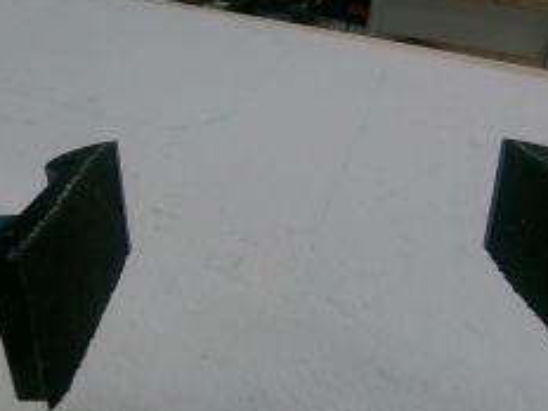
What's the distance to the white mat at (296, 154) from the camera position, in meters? 0.256m.
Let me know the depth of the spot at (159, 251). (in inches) 7.5in.
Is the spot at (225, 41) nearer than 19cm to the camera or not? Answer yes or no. No.
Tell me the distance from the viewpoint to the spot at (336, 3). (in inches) 106.0in.
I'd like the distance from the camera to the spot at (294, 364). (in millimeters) 155mm.
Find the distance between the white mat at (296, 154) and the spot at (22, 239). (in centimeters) 19.4cm.
